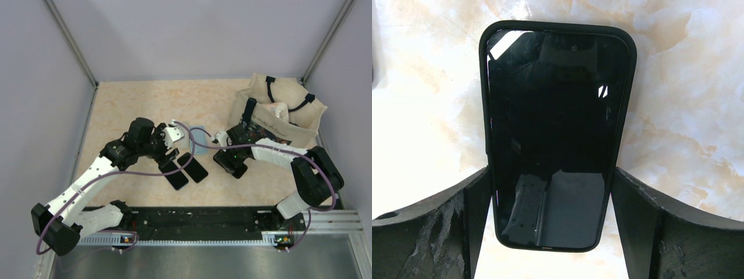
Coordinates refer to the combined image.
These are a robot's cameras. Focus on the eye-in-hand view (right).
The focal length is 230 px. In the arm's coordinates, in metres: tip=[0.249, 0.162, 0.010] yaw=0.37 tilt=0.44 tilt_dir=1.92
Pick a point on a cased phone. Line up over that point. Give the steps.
Cased phone: at (555, 128)
Spot straight below the gripper: (552, 172)
Gap right in the image: about 0.001 m
Gap up in the image: about 0.034 m
Image right, in the arm's axes = (cos(yaw), sin(yaw)) = (cos(0.37), sin(0.37)) = (0.932, 0.362)
Image up, in the arm's axes = (-sin(yaw), cos(yaw)) = (-0.362, 0.932)
Move = gap right * image right + gap up * image up = 0.001 * (0.932, 0.362) + 0.034 * (-0.362, 0.932) = (-0.011, 0.032) m
Target = tip + move = (0.249, 0.162) + (-0.011, 0.032) = (0.238, 0.194) m
Distance to move = sqrt((-0.011)^2 + 0.032^2) = 0.034 m
Lined up before the move (within 0.02 m)? 0.034 >= 0.02, so no
